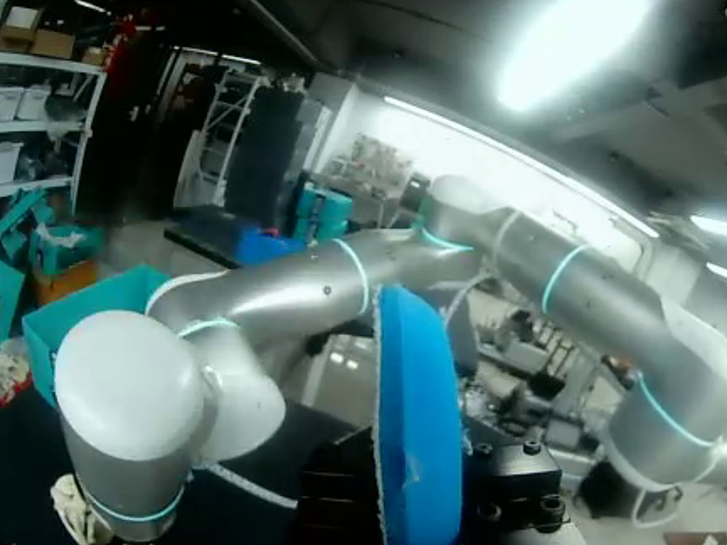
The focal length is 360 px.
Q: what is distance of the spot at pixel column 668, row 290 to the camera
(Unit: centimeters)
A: about 444.3 cm
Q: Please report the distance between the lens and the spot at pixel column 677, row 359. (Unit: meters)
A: about 0.236 m
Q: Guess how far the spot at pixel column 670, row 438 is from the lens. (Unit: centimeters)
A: about 21.9 cm
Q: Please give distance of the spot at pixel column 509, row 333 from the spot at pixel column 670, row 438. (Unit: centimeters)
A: about 332.1 cm
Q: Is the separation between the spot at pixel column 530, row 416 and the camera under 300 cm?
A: yes
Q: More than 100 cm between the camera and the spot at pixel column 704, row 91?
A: yes
